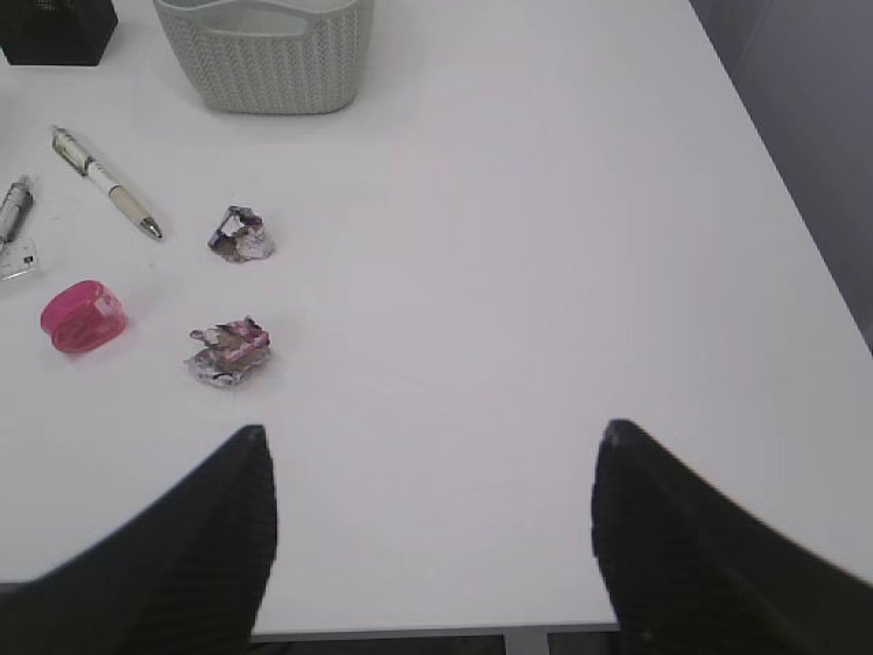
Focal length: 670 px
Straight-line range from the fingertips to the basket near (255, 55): 42 cm.
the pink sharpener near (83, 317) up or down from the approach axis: Down.
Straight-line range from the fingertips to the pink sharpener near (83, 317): 31 cm.
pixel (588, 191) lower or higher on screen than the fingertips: Higher.
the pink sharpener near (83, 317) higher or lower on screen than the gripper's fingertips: Higher.
